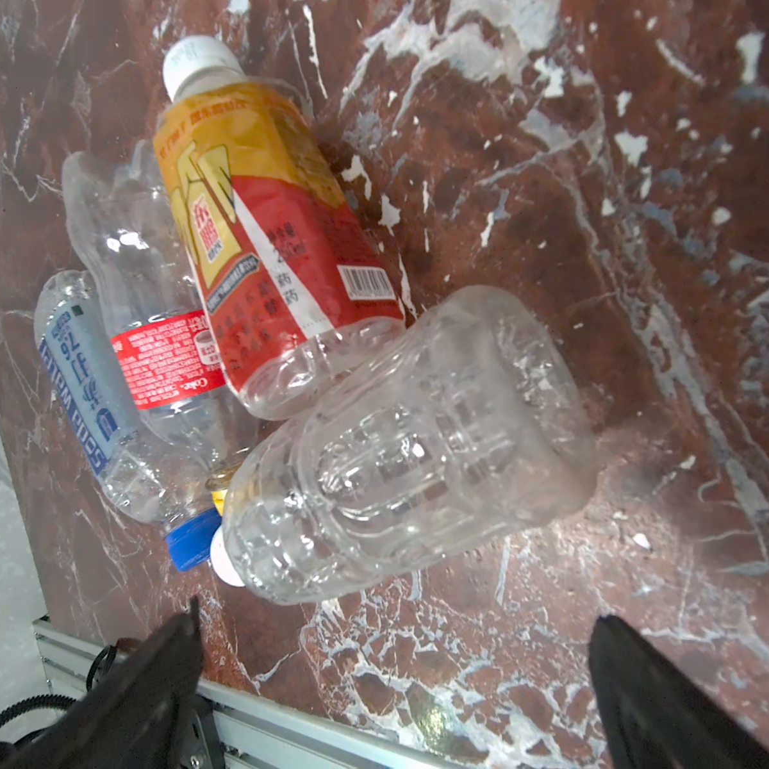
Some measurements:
- For the red label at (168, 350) to reach the white cap at (198, 52), which vertical direction in the image does it need to move?
- Up
- Is a 80 mm forward movement of the gripper going to undershoot the white cap at (198, 52) with the fingertips?
- Yes
- Is the robot hand farther left than the red label?
- No
